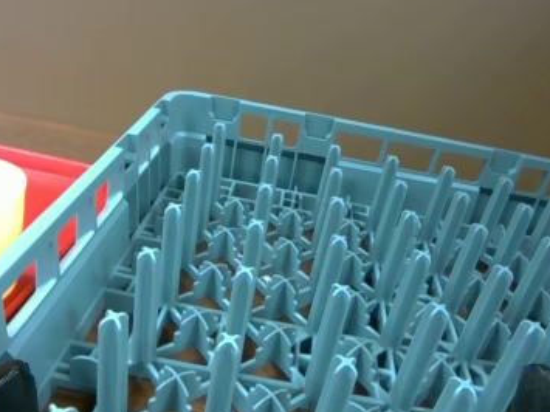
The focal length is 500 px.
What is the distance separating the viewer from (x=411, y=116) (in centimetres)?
59.3

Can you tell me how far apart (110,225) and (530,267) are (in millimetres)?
343

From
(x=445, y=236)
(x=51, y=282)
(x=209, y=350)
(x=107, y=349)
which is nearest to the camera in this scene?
(x=107, y=349)

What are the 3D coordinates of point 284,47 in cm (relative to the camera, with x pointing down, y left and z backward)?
(-18.1, -1.1, -57.0)

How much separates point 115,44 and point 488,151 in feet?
1.410

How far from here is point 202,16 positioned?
56.3 centimetres

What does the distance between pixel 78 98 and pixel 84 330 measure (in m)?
0.383

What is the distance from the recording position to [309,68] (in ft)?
1.898

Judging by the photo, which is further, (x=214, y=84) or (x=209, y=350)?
(x=214, y=84)

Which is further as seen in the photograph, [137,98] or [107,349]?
[137,98]

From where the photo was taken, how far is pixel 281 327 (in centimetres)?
34.2

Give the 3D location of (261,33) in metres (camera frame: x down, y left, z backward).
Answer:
(-0.195, 0.015, -0.566)

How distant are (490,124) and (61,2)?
516 millimetres

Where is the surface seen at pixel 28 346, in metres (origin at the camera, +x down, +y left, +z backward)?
(0.071, 0.124, -0.252)

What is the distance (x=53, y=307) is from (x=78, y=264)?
0.033 meters

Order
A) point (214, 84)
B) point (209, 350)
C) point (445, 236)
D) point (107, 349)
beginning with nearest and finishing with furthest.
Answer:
point (107, 349), point (209, 350), point (445, 236), point (214, 84)

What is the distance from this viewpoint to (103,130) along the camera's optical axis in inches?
24.69

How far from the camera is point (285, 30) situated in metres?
0.562

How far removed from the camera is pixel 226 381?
0.825 ft

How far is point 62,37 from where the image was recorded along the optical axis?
0.587 meters

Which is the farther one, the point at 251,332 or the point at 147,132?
the point at 147,132

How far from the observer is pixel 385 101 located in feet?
1.926

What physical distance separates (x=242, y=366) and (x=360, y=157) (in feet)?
0.939
